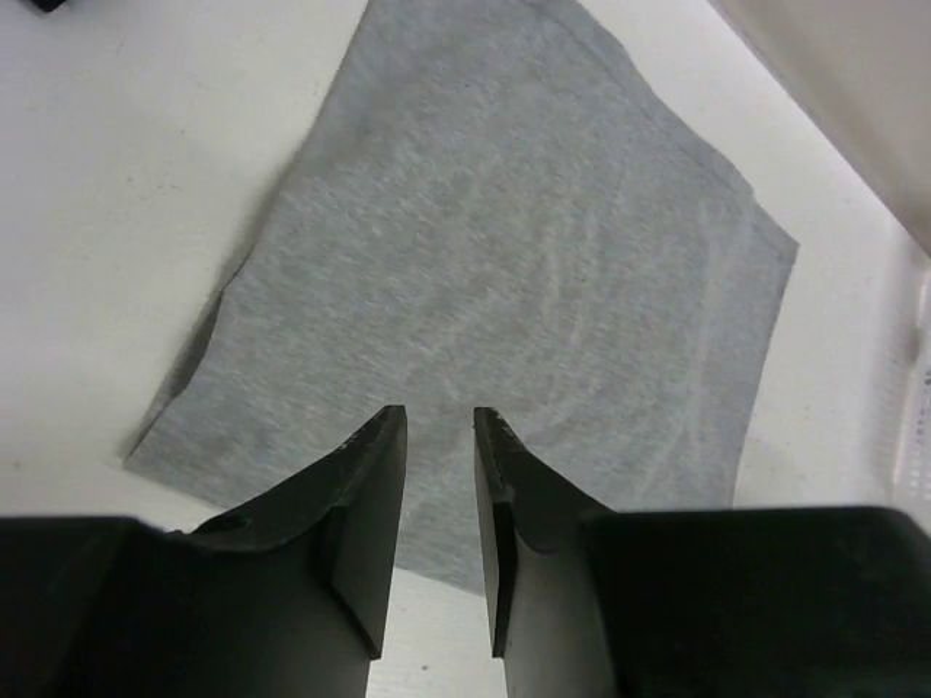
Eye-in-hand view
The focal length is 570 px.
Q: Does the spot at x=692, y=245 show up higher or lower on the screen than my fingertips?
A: Higher
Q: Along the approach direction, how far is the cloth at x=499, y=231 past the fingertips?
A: About 175 millimeters
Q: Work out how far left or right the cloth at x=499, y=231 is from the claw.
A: 30 millimeters to the right
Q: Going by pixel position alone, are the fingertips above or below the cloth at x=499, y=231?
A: Below
